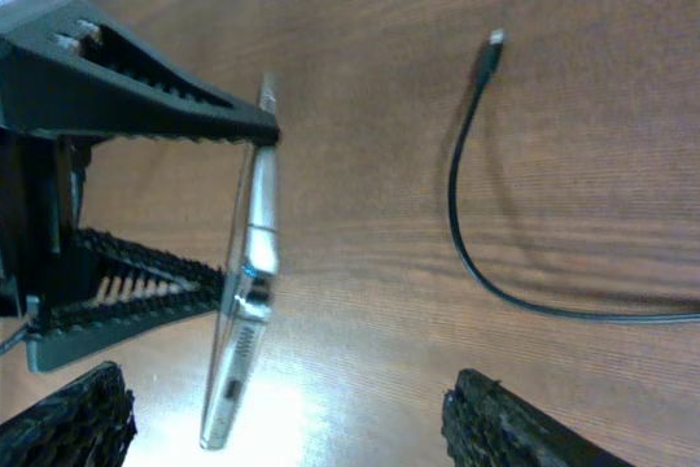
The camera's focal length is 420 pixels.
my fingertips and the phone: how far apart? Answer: 2.2 centimetres.
